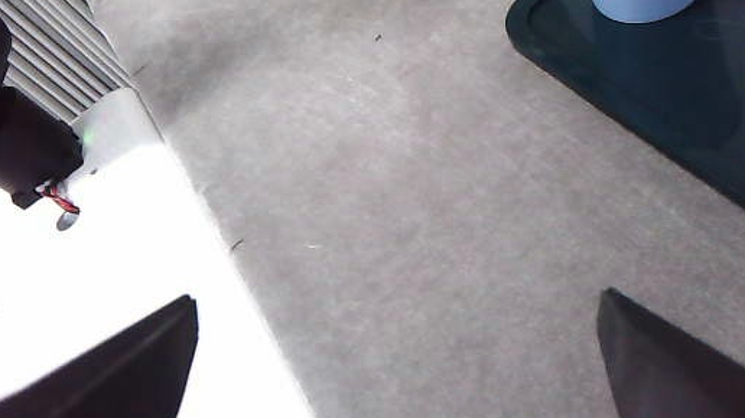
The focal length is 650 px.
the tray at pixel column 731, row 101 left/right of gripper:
right
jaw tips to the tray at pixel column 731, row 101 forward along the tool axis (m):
0.170
